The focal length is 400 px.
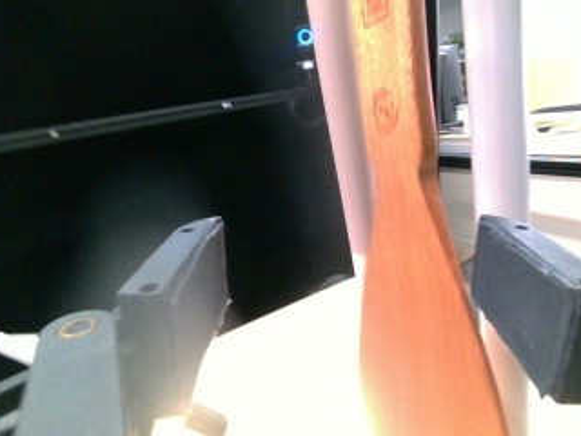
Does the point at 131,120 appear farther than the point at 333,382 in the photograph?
Yes

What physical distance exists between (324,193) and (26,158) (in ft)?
3.44

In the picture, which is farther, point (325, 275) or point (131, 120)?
point (325, 275)

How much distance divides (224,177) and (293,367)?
1.00 meters

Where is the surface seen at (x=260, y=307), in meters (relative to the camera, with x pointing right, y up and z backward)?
(-0.121, -0.372, -1.646)

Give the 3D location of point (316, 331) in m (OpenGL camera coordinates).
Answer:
(0.043, -0.180, -0.625)

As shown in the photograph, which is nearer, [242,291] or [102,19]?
[102,19]

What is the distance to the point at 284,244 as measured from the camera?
1.65 meters

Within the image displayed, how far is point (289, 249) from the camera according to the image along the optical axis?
166.9 centimetres

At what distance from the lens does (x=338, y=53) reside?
13.6 cm

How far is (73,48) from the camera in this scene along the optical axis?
1.16m

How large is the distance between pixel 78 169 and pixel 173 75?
418 millimetres

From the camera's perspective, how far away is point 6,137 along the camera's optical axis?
111.3 cm

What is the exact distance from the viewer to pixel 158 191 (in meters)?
1.34

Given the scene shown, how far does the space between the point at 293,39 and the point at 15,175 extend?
102.8 centimetres

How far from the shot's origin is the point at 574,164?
923 millimetres

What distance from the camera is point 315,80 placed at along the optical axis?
1.57 meters
